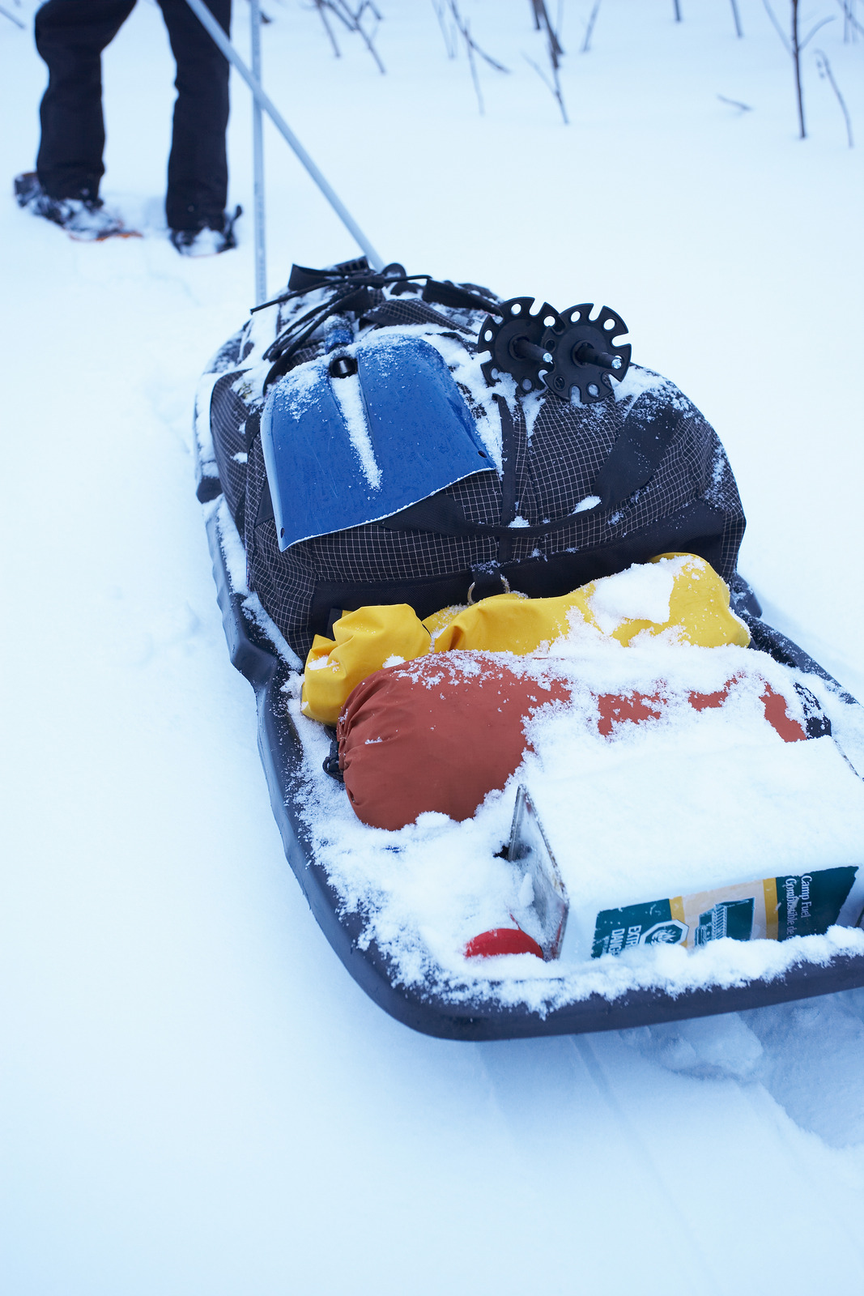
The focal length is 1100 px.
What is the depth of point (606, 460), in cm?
111.7
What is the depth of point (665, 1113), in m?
0.889
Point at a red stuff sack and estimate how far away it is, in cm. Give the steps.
Position in the image: (478, 730)
Edge pixels: (342, 749), (809, 695)
Size in pixels = √((809 - 342)² + (749 - 695)²) = 470 px
Actual size ≈ 39.5 cm
Distance from the camera = focal length × actual size / size in pixels = 1100 × 39.5 / 470 = 92.4 cm
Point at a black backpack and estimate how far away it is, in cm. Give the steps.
Position in the image: (531, 423)
Edge pixels: (197, 423), (734, 477)
Size in pixels = √((734 - 197)² + (477 - 423)²) = 540 px
Actual size ≈ 56.0 cm
Distance from the camera = focal length × actual size / size in pixels = 1100 × 56.0 / 540 = 114.1 cm
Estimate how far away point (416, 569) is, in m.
1.091
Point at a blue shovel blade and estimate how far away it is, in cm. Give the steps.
Position in the image: (365, 438)
Edge pixels: (270, 488), (459, 392)
Size in pixels = √((459 - 270)² + (488 - 392)²) = 212 px
Actual size ≈ 21.6 cm
Distance from the camera = focal length × actual size / size in pixels = 1100 × 21.6 / 212 = 112.1 cm
